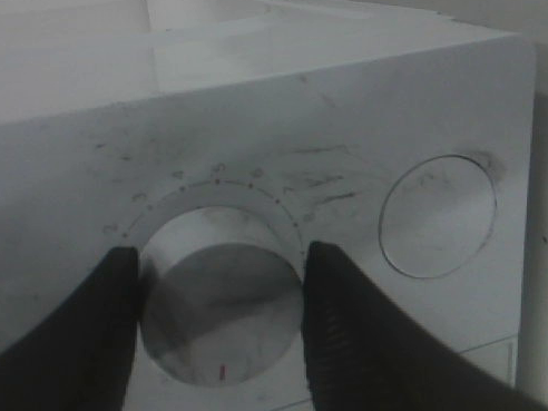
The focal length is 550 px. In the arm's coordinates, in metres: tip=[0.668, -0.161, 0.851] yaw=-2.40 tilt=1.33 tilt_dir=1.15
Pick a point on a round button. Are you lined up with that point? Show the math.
Round button: pixel (439, 217)
Spot straight below the gripper: (220, 284)
Gap right in the image ≈ -0.012 m, ignoring height (the point only appears right of the landing spot because of the viewpoint)
Gap up in the image ≈ -0.011 m, ignoring height (the point only appears above the landing spot because of the viewpoint)
Image right, in the arm's axes = (cos(yaw), sin(yaw)) = (cos(-2.40), sin(-2.40)) = (-0.737, -0.675)
Image up, in the arm's axes = (-sin(yaw), cos(yaw)) = (0.675, -0.737)
Move = gap right · image right + gap up · image up = -0.012 · (-0.737, -0.675) + (-0.011) · (0.675, -0.737) = (0.001, 0.016) m
Goal = tip + move = (0.668, -0.161) + (0.001, 0.016) = (0.669, -0.145) m
Distance to move = √(0.001² + 0.016²) = 0.016 m
Lined up (within 0.02 m)? 0.016 < 0.02, so yes
